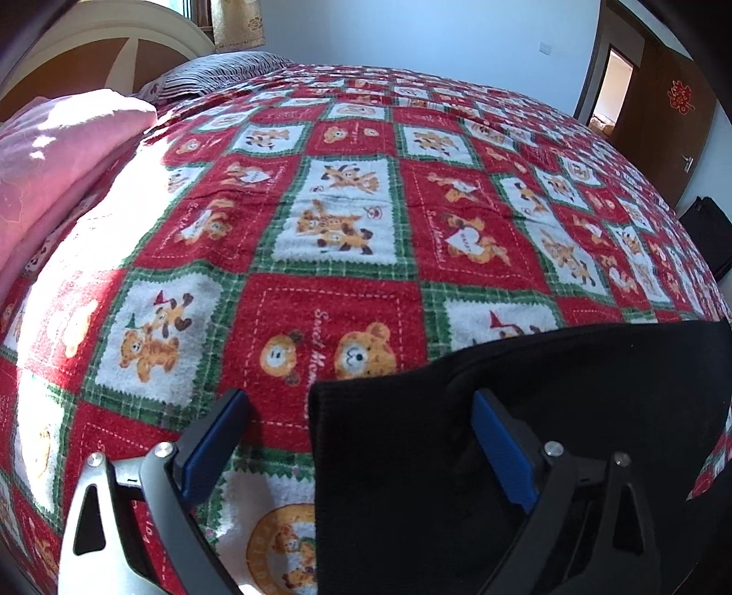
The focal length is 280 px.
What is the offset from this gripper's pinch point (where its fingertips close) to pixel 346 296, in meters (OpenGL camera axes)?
(-0.006, 0.043, -0.013)

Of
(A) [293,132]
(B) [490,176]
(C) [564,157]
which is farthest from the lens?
(C) [564,157]

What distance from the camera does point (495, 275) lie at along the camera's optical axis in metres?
0.158

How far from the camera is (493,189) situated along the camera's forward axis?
0.224m

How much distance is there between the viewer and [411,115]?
1.062ft

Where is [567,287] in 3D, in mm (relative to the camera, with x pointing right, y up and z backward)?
(151, 17, -158)

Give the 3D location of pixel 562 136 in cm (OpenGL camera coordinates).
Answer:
(53.7, 45.9, -47.2)

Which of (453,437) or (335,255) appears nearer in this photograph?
(453,437)

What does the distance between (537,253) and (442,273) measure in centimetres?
8.9

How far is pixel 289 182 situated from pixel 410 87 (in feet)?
1.834

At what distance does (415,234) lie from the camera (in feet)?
0.576

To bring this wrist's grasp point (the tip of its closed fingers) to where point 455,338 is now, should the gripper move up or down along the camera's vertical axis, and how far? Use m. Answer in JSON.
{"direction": "up", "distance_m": 0.022}

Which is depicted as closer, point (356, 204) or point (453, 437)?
point (453, 437)

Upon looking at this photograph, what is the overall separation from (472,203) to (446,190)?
0.025 metres

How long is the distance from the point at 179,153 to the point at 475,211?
13.39 inches

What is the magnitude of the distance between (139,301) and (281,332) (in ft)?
0.320

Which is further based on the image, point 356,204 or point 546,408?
point 356,204

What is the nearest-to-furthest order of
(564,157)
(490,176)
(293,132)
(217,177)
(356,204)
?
(356,204) < (217,177) < (490,176) < (293,132) < (564,157)

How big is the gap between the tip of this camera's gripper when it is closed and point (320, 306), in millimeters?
42

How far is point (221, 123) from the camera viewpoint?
1.010 ft

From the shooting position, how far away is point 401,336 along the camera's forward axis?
0.131 metres

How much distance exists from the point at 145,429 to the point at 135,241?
0.494 ft

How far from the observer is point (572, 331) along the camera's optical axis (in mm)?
120

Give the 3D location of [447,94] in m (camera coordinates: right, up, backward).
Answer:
(0.217, 0.523, -0.496)

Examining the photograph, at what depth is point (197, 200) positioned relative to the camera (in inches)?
7.54

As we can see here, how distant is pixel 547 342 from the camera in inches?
4.50

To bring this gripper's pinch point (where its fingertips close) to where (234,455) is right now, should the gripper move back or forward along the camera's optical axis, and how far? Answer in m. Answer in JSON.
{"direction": "back", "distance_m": 0.036}
